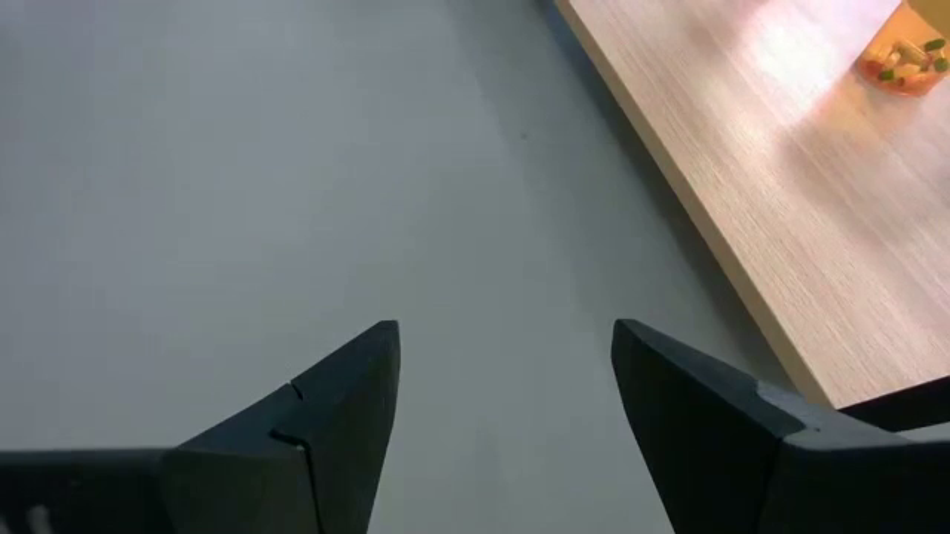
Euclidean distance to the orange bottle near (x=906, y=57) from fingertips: 11.0 inches
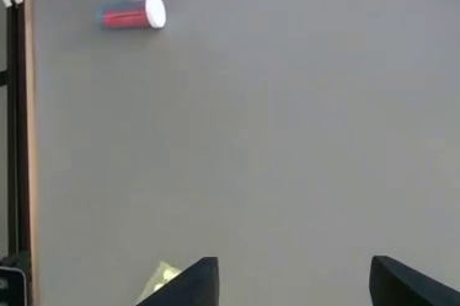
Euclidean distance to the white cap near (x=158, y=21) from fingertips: 13.4 inches
